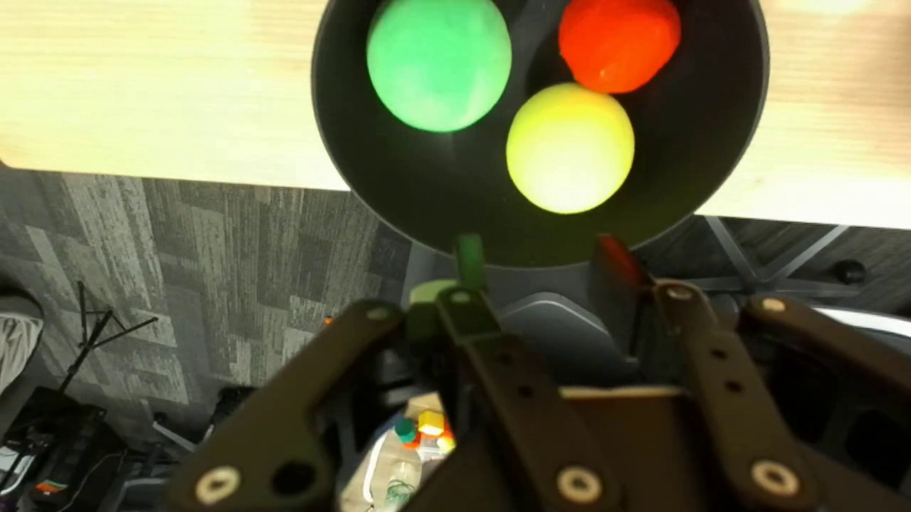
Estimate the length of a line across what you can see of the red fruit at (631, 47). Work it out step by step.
Real size ≈ 4.7 cm
Endpoints: (559, 47), (677, 47)
Apparent size = 677 − 559 = 118 px
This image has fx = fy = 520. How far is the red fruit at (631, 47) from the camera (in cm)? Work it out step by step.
Distance from the camera = focal length × real size ÷ apparent size = 520 × 4.7 ÷ 118 = 20.7 cm
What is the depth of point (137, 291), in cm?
182.0
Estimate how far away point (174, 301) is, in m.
1.818
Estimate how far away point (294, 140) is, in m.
0.309
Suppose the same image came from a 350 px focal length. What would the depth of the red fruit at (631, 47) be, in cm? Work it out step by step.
Distance from the camera = focal length × real size ÷ apparent size = 350 × 4.7 ÷ 118 = 13.9 cm
